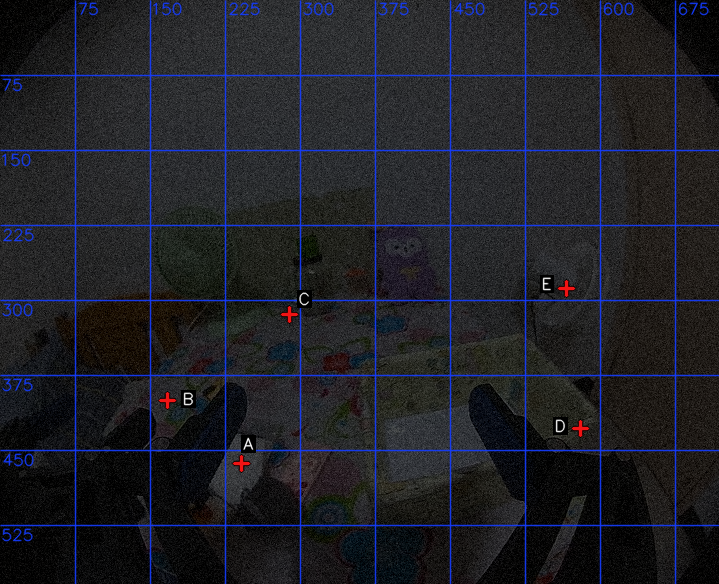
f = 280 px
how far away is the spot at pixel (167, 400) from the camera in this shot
15.6 inches
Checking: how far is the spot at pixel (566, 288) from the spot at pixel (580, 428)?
24.4 inches
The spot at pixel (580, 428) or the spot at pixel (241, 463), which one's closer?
the spot at pixel (580, 428)
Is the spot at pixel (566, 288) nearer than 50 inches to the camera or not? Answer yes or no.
yes
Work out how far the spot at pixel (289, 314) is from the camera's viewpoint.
27.2 inches
